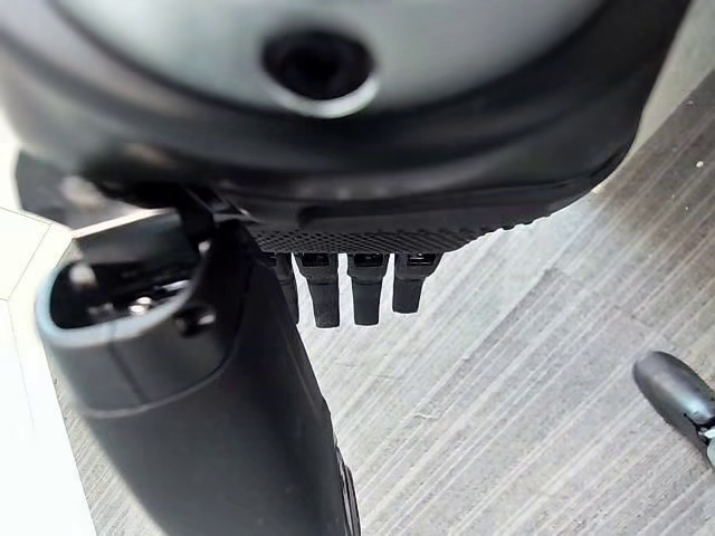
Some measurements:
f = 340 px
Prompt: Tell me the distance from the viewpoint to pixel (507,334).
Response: 542 mm

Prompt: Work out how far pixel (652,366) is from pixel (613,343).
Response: 54 mm

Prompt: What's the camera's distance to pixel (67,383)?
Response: 57 mm

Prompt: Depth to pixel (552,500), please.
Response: 497 mm

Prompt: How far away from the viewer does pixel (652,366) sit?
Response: 466 mm

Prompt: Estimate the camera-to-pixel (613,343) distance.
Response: 485 mm

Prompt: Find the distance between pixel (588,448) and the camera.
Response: 489 mm

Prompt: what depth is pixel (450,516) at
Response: 553 mm

